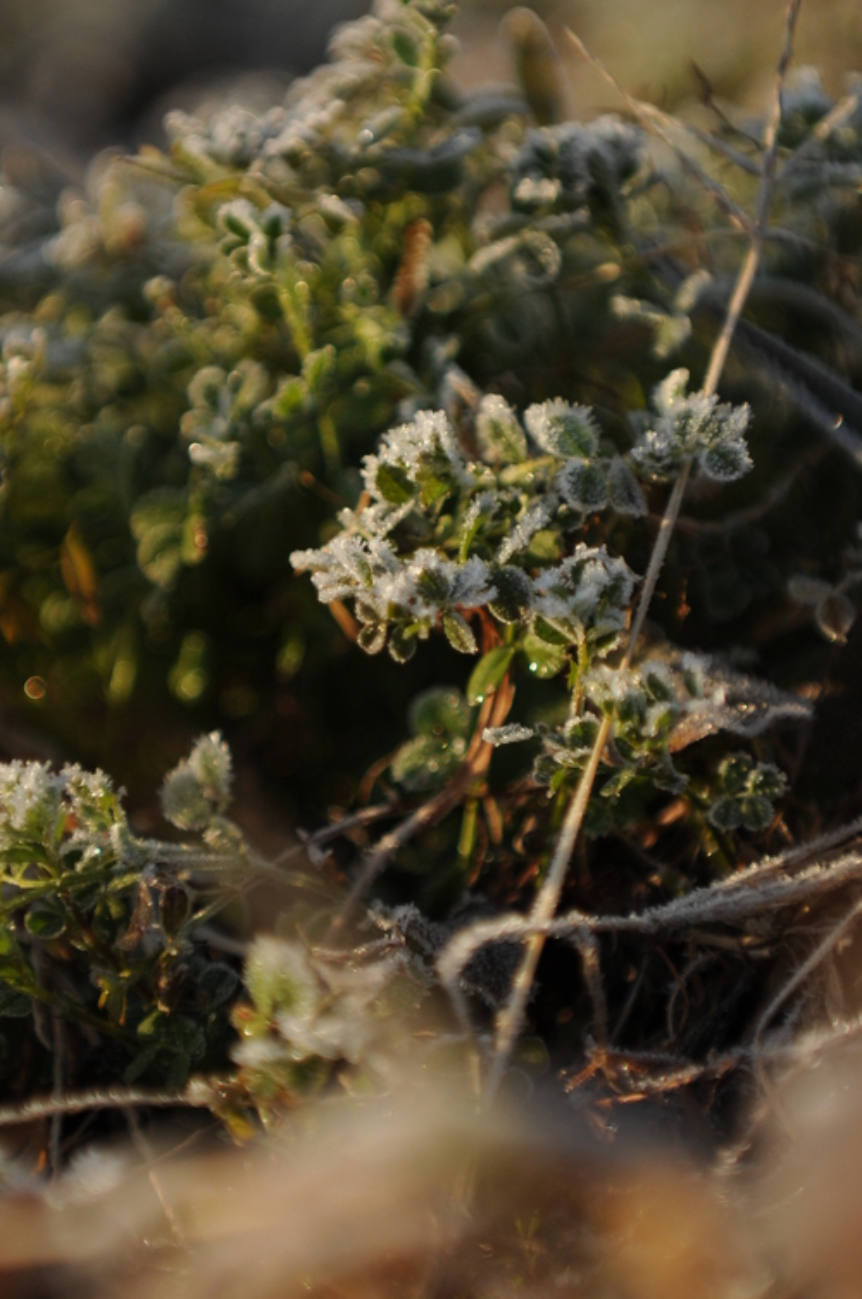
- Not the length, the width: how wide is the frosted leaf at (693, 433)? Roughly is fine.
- approx. 15 mm
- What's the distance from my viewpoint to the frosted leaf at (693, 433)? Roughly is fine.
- approx. 251 mm
